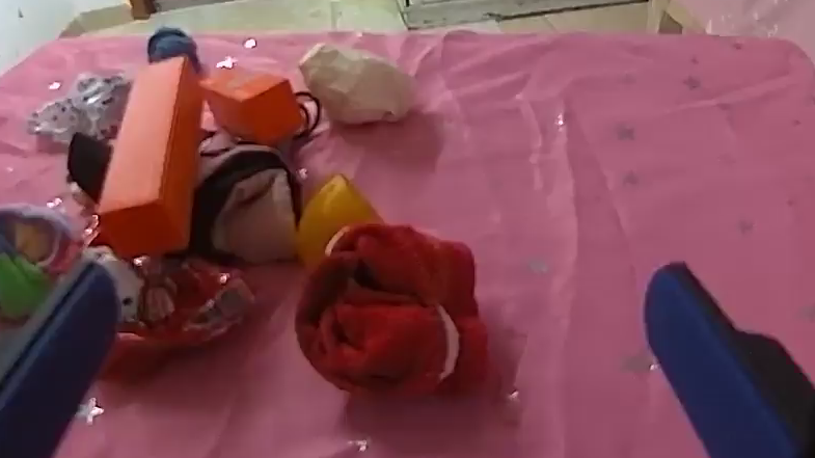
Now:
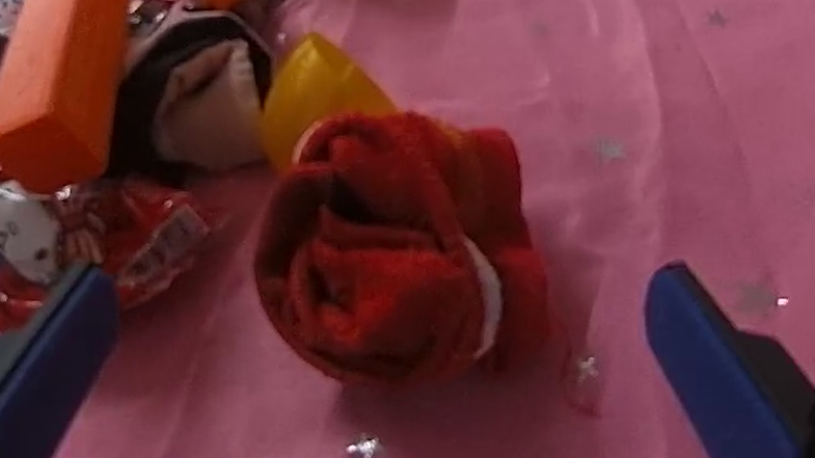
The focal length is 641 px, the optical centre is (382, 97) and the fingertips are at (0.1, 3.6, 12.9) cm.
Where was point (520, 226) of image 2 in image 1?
[473, 307]
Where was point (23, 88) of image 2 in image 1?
[134, 180]
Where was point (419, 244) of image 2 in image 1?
[409, 303]
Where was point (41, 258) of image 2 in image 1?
[126, 303]
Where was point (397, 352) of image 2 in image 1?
[388, 374]
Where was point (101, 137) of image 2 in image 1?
[185, 224]
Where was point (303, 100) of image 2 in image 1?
[329, 217]
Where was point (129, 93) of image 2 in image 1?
[202, 197]
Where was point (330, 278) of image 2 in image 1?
[347, 327]
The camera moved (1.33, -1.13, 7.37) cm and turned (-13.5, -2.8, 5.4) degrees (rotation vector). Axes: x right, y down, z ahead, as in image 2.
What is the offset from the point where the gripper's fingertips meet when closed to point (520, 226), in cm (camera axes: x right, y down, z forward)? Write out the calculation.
Match in image 1: (473, 307)
Lens distortion: too large to triangulate
Estimated depth ≈ 12.2 cm
Right of the camera = (x - centre x) * depth / focal length = (520 - 382) * 12.2 / 641 = 2.6 cm
Down from the camera = (y - centre y) * depth / focal length = (226 - 97) * 12.2 / 641 = 2.5 cm
Offset = (right, down, depth) - fingertips = (2.6, 2.5, 12.2) - (0.1, 3.6, 12.9) = (2.5, -1.1, -0.7) cm
Is that point where the fingertips would close? maybe
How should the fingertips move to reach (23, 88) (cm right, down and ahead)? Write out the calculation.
Match in image 1: (134, 180)
Lens distortion: too large to triangulate
Estimated depth ≈ 13.9 cm
Right of the camera ≈ -8.8 cm
Down from the camera ≈ -0.2 cm
Offset = (right, down, depth) - fingertips = (-8.8, -0.2, 13.9) - (0.1, 3.6, 12.9) = (-8.9, -3.8, 1.0) cm
Is that point where the fingertips would close? no
